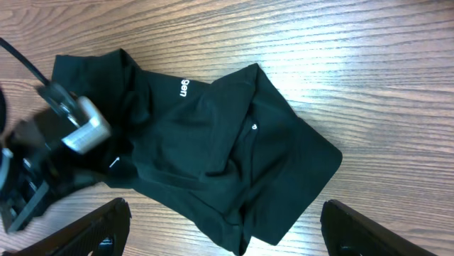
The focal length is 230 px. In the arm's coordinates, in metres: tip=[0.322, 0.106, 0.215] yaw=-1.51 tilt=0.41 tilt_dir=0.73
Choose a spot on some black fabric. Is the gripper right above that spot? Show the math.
Black fabric: at (223, 156)
Spot straight below the gripper: (267, 138)
Gap right in the picture ≈ -0.052 m
Gap up in the picture ≈ -0.023 m
Picture right, in the arm's axes = (cos(yaw), sin(yaw)) = (cos(-1.51), sin(-1.51)) = (0.061, -0.998)
Picture up, in the arm's axes = (-sin(yaw), cos(yaw)) = (0.998, 0.061)
Move = gap right * picture right + gap up * picture up = -0.052 * (0.061, -0.998) + (-0.023) * (0.998, 0.061) = (-0.026, 0.050) m
New position = tip + move = (0.322, 0.106) + (-0.026, 0.050) = (0.296, 0.156) m
Length of the move = sqrt((-0.026)^2 + 0.050^2) = 0.056 m
Lined up (within 0.02 m)? 0.056 >= 0.02, so no
